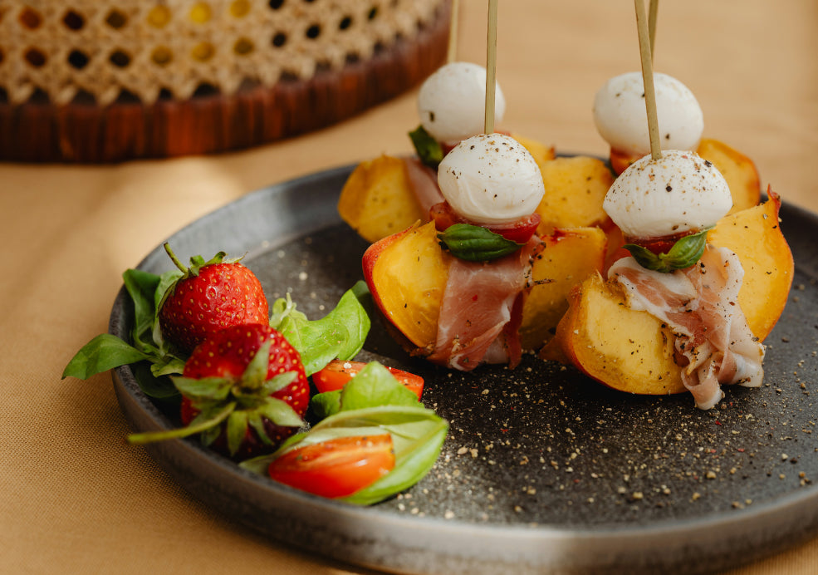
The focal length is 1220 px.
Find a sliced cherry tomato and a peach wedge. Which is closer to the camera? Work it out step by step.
Sliced cherry tomato: pixel (336, 464), depth ≈ 26.1 cm
Peach wedge: pixel (645, 336), depth ≈ 30.0 cm
Depths: 26.1 < 30.0
Closer to the camera: sliced cherry tomato
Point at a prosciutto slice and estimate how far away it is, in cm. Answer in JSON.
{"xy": [699, 320], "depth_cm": 29.9}
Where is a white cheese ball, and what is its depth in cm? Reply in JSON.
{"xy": [668, 196], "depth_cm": 28.6}
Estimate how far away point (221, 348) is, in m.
0.27
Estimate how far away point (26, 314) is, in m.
0.36
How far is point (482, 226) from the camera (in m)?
0.31
